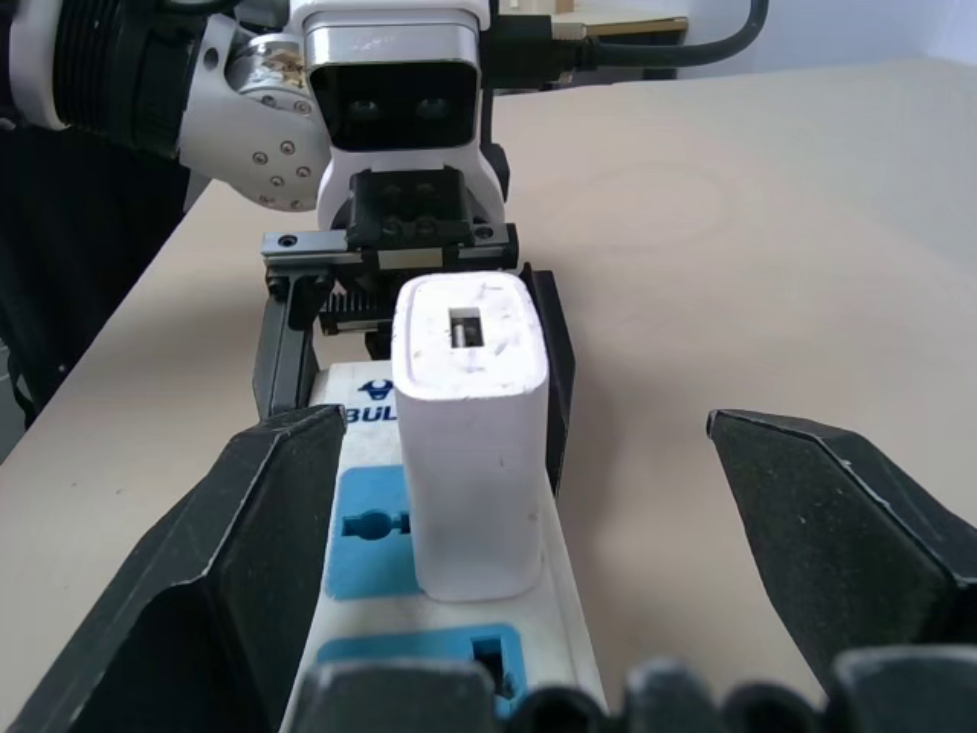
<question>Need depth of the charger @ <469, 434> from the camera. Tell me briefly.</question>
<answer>Seen from the camera, the charger @ <469, 434> lies at a depth of 9.5 cm.</answer>
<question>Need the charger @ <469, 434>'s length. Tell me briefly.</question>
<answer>The span of the charger @ <469, 434> along its longest direction is 6.0 cm.</answer>
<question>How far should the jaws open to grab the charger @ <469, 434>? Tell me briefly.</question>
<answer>For the charger @ <469, 434>, the width is 2.3 cm.</answer>
